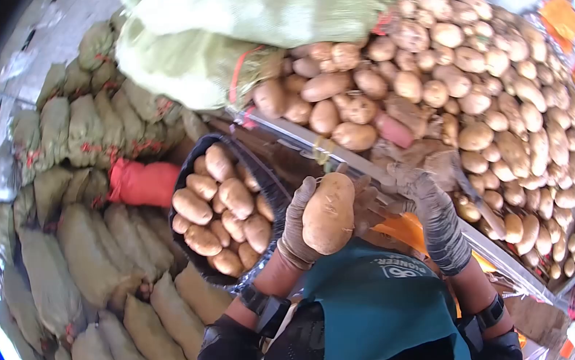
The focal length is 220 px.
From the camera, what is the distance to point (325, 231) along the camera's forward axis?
0.895 feet

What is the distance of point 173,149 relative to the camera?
1519 mm

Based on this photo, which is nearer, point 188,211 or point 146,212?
point 188,211

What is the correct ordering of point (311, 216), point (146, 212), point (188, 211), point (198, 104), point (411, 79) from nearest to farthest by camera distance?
point (311, 216)
point (411, 79)
point (198, 104)
point (188, 211)
point (146, 212)

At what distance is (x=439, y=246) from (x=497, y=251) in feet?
1.08

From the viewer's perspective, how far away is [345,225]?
0.28m

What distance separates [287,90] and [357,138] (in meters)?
0.19

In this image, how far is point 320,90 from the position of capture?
42.2 cm

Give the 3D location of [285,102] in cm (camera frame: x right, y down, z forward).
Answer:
(-0.6, -17.0, 46.7)

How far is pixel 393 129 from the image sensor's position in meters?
0.40

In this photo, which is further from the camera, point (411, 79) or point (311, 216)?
point (411, 79)

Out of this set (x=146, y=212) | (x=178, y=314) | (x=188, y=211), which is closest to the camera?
(x=188, y=211)

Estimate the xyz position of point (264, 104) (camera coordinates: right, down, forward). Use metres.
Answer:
(-0.048, -0.157, 0.442)

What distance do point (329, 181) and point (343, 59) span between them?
0.25 meters

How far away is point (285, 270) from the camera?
0.33 meters

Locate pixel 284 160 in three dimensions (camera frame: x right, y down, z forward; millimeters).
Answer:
(-17, -94, 1084)

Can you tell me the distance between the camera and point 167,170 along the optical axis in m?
1.28

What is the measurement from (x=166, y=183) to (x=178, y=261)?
20.57 inches

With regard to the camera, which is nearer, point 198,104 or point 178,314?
point 198,104

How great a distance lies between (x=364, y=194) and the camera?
0.33 meters

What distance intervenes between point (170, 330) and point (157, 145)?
1230mm

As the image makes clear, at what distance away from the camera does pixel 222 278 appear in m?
0.65

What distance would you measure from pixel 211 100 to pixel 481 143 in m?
0.59
